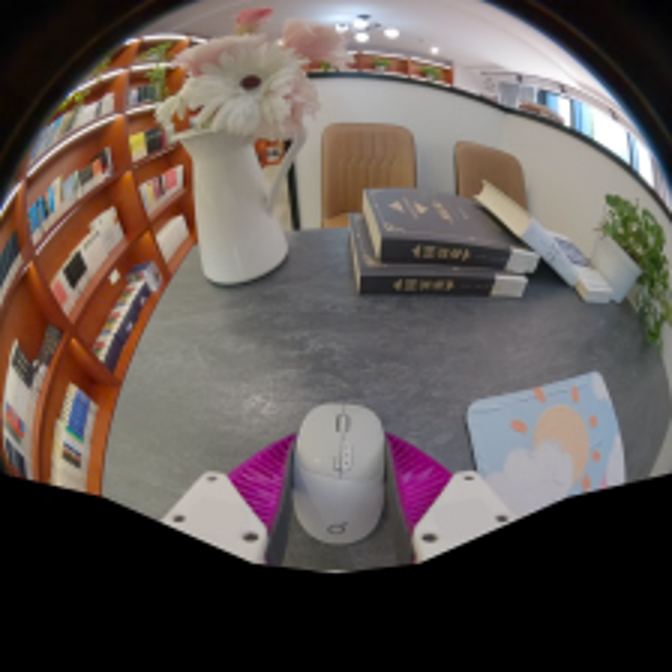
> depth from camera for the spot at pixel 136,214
41.6 inches
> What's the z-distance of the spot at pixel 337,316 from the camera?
11.0 inches
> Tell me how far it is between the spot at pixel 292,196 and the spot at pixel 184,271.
40.4 inches
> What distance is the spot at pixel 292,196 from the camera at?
46.6 inches
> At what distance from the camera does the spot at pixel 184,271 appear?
13.9 inches
